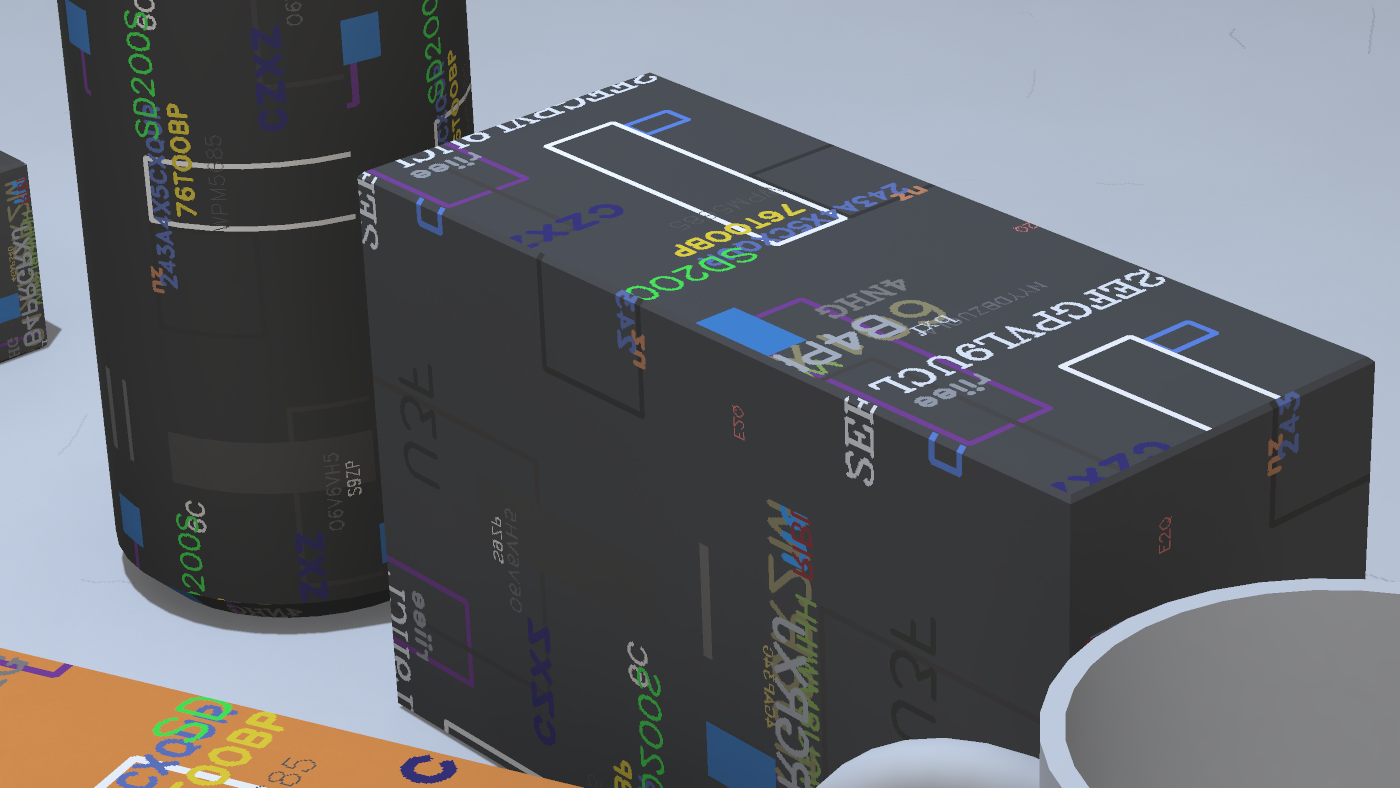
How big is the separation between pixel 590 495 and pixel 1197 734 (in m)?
0.122

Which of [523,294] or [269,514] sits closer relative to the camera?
[523,294]

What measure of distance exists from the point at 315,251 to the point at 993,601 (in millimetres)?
166

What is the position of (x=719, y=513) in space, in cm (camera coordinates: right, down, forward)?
(0.3, 1.7, 57.0)

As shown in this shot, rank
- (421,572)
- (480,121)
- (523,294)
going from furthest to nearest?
(480,121)
(421,572)
(523,294)

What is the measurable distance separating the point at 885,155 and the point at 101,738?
0.307 m

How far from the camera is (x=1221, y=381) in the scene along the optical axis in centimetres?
53.9

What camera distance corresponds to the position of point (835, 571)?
1.814 feet

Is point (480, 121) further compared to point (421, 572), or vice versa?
point (480, 121)

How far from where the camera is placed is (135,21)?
63.6cm

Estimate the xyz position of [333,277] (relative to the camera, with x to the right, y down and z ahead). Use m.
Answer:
(-0.060, -0.019, 0.653)

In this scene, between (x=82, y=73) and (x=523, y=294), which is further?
(x=82, y=73)

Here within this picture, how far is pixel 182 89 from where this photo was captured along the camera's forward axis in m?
0.637

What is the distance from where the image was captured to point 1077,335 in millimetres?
553

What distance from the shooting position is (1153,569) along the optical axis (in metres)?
0.526

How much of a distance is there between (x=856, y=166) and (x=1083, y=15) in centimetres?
33.3

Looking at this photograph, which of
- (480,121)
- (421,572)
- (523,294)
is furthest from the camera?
(480,121)

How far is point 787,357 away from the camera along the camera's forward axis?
0.550 m

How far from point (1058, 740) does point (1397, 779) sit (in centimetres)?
6.3

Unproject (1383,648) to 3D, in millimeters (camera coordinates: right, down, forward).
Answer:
(86, 32, 502)

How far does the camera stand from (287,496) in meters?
0.668

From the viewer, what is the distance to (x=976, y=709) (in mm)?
538

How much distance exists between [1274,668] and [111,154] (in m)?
0.236
